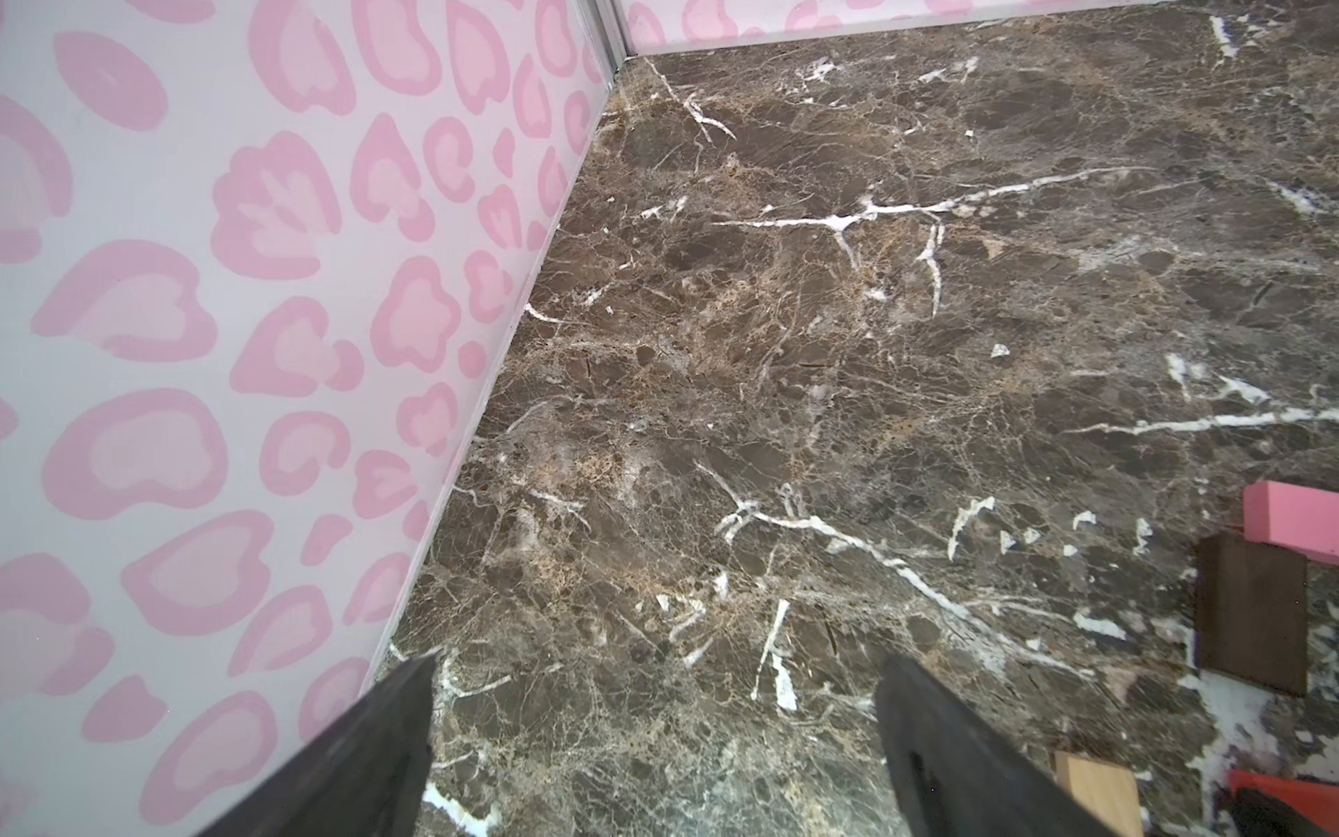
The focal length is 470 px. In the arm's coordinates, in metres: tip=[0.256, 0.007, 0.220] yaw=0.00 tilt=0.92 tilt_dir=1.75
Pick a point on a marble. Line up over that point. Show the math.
Marble: at (927, 344)
Spot straight below the gripper: (737, 656)
Offset right in the image ≈ 0.141 m
Offset up in the image ≈ 0.176 m
Image right, in the arm's axes = (cos(yaw), sin(yaw)) = (cos(0.00), sin(0.00)) = (1.000, 0.000)
Image up, in the arm's axes = (-sin(yaw), cos(yaw)) = (0.000, 1.000)
Move = offset right × image right + offset up × image up = 0.141 × (1.000, 0.000) + 0.176 × (0.000, 1.000) = (0.141, 0.176) m
New position = tip + move = (0.256, 0.007) + (0.141, 0.176) = (0.397, 0.183) m
Length of the move = √(0.141² + 0.176²) = 0.226 m
Lined up before the move (within 0.02 m)? 0.226 ≥ 0.02, so no
